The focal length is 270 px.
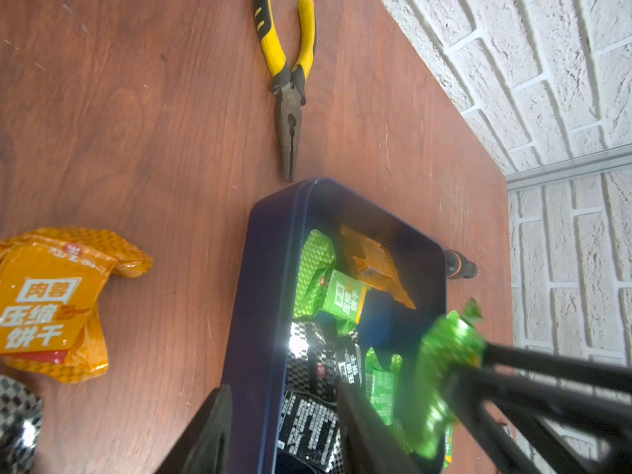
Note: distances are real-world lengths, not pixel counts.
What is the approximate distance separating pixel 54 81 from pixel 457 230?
0.511 metres

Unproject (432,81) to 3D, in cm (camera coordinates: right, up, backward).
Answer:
(19.0, 24.1, -47.0)

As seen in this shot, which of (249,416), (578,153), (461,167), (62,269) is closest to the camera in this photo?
(62,269)

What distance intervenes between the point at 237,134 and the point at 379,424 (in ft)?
0.604

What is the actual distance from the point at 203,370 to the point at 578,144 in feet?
2.715

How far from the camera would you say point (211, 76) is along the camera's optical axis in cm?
18.4

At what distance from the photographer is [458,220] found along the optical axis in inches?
18.96

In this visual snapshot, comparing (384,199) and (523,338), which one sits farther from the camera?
(523,338)

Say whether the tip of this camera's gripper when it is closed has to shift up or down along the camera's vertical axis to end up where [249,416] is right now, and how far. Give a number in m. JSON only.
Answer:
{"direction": "down", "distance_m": 0.032}

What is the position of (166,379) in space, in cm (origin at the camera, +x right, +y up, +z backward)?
(-8.6, -7.6, -14.1)

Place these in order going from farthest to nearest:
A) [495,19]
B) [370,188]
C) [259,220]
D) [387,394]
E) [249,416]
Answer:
[495,19]
[370,188]
[387,394]
[259,220]
[249,416]

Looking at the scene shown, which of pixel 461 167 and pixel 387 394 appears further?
pixel 461 167

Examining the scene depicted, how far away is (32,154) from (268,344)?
5.70 inches

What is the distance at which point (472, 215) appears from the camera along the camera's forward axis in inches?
20.89

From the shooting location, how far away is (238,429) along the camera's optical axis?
0.430 feet

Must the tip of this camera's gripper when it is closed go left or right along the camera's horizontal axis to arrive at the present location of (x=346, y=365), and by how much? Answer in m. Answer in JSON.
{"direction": "right", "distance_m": 0.032}

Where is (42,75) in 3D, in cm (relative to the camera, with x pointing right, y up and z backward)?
(-13.6, 7.6, -11.9)

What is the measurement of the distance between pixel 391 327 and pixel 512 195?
26.35 inches

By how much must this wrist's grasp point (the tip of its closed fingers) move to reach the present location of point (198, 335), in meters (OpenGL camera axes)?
(-0.063, -0.005, -0.062)

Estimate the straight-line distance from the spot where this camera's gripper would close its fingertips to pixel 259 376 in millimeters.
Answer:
50

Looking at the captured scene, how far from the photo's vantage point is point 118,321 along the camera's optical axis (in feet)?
0.423

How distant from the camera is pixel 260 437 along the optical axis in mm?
122

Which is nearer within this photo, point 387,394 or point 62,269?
point 62,269

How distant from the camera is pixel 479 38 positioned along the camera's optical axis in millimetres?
443

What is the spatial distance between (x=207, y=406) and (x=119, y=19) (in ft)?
0.657

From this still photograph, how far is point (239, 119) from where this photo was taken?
19.5 cm

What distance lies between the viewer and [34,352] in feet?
0.303
